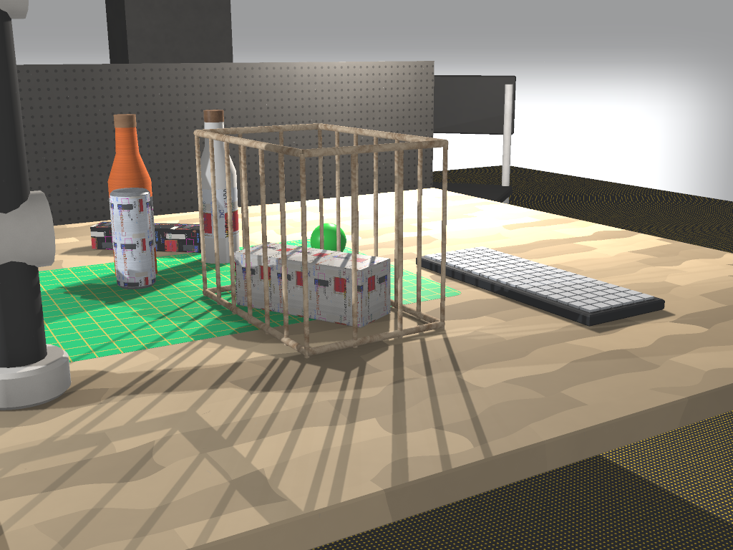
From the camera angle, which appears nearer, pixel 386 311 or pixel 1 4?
pixel 1 4

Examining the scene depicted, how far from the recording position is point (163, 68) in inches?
66.03

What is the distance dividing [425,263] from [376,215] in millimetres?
213

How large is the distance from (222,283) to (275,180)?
69.3 cm

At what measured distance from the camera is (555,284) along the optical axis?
1.116m

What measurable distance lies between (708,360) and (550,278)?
0.965 feet

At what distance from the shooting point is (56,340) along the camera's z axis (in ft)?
3.143

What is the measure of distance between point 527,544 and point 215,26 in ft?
8.539

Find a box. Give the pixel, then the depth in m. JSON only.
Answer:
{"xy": [321, 283], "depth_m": 1.012}

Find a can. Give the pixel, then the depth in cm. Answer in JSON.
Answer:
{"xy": [133, 238], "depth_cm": 114.6}

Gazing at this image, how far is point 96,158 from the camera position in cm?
164.7

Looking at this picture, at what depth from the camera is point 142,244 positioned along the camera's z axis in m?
1.154

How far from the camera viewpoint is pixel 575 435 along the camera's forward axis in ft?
2.360

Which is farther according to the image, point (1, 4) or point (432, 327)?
point (432, 327)

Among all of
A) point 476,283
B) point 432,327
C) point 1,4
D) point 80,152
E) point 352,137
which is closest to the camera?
point 1,4

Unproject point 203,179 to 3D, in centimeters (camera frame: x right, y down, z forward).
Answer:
(-24.6, -14.4, 128.1)

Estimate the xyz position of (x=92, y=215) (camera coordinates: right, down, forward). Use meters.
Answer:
(-0.538, -0.116, 1.667)

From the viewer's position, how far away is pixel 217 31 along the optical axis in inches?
138.63

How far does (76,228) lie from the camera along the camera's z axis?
5.192 feet
